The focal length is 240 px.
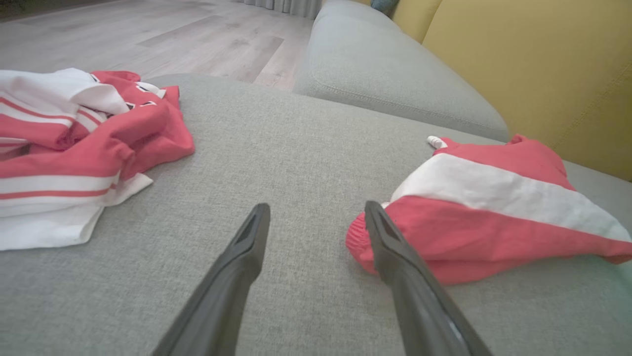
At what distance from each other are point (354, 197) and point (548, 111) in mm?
659

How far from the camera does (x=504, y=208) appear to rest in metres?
0.168

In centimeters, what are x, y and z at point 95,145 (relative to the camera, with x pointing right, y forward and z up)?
(-13.5, 14.2, 2.6)

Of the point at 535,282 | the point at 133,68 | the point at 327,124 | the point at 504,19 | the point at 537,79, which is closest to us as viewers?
the point at 535,282

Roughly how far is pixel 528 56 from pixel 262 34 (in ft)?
6.469

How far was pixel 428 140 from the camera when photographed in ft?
1.031

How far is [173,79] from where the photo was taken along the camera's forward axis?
33.9 cm

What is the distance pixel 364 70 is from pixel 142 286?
1.988 ft

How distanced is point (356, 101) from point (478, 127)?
0.306 m

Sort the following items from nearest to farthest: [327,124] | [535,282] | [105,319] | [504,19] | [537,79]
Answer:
[105,319] < [535,282] < [327,124] < [537,79] < [504,19]

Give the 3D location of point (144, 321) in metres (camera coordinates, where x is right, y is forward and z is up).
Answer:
(-0.090, 0.123, -0.070)

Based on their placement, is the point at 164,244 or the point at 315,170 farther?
the point at 315,170

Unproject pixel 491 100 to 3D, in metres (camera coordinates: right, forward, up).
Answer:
(0.548, 0.741, 0.277)

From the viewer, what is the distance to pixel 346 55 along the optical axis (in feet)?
2.149

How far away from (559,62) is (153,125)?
837 mm

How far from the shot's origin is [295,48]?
1.928 m

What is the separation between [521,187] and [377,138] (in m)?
0.159

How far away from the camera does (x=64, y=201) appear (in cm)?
14.1

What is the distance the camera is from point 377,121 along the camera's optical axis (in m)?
0.349

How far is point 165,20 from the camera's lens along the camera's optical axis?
5.806 ft

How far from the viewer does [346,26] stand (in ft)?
3.186

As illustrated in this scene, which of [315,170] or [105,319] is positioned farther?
[315,170]

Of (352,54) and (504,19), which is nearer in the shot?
(352,54)
